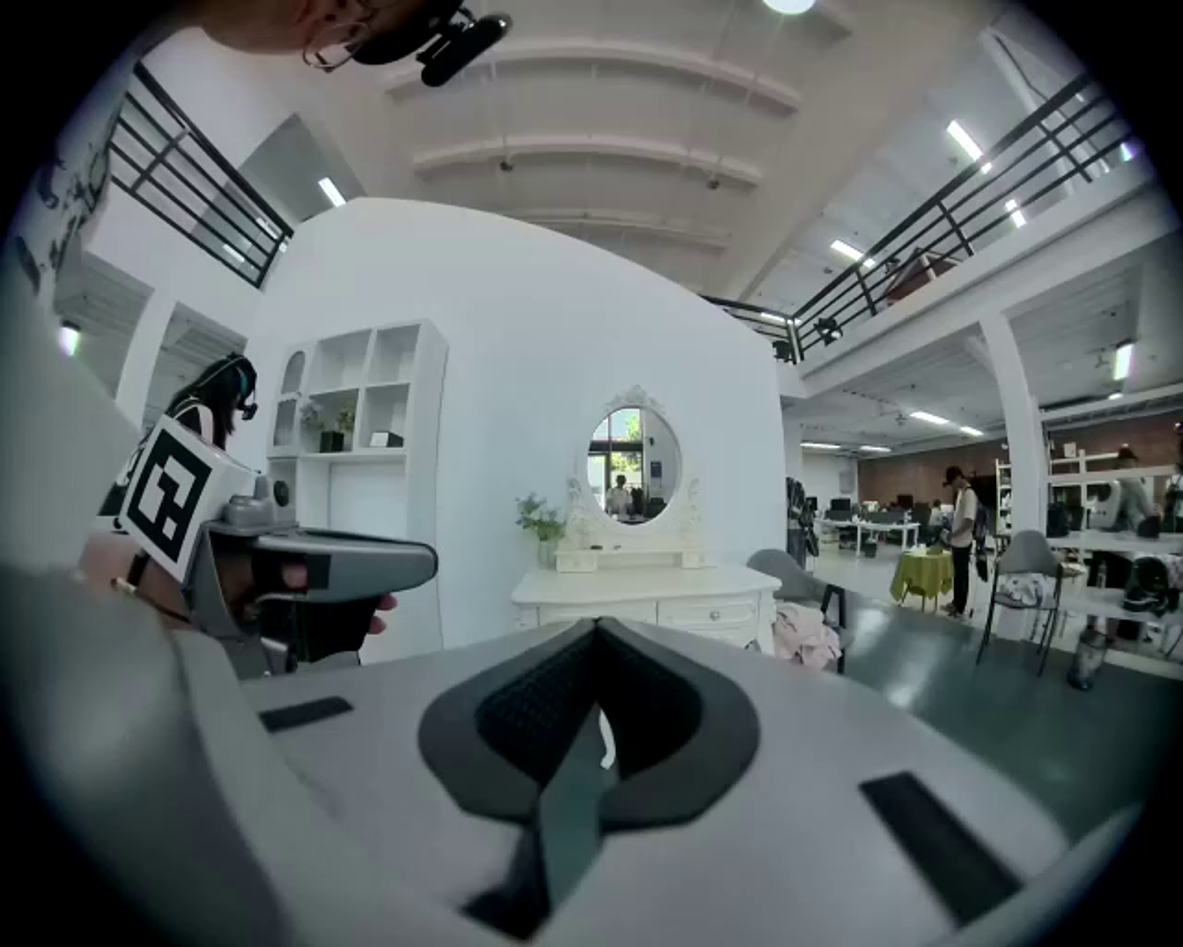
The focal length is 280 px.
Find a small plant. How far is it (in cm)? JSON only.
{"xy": [536, 518], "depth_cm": 111.4}
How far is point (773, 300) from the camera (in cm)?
426.7
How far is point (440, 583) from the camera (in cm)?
125.7
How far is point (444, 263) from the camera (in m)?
1.316
